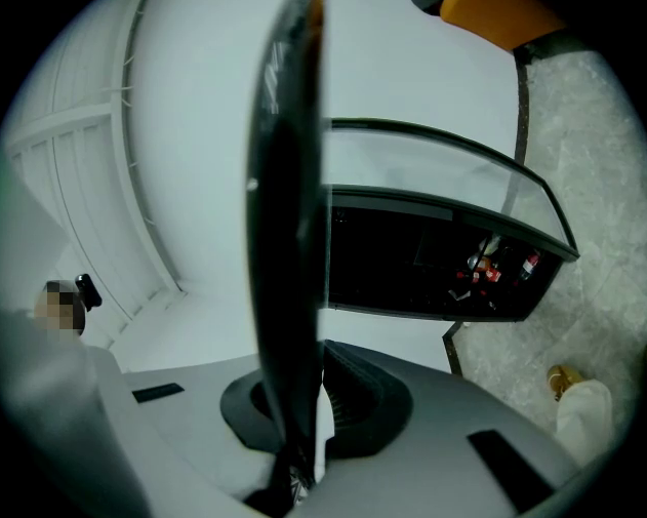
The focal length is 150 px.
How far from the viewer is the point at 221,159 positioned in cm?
64.2

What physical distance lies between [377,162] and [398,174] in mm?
96

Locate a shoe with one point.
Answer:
[558, 380]

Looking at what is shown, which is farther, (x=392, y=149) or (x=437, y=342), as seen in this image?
(x=437, y=342)

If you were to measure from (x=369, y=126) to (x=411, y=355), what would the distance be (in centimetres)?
127.5

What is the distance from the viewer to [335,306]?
51.1cm

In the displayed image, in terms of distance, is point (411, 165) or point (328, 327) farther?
point (328, 327)

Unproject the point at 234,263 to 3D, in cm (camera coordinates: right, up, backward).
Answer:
(-64.4, -2.8, -102.9)

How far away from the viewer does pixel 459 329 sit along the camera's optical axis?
0.86 m

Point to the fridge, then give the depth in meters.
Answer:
[427,267], 0.660 meters

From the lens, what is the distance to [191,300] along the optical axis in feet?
4.38

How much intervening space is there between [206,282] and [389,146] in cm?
170.7

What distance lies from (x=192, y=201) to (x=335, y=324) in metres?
1.31

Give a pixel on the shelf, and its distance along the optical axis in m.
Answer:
[405, 259], 0.673 m

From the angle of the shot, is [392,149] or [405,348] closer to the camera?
[392,149]

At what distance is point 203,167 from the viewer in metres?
0.68

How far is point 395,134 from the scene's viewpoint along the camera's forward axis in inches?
16.02

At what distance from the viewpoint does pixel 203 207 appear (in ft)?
2.70

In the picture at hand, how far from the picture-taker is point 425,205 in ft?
0.84

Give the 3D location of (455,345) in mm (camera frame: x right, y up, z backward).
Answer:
(996, -646, -860)
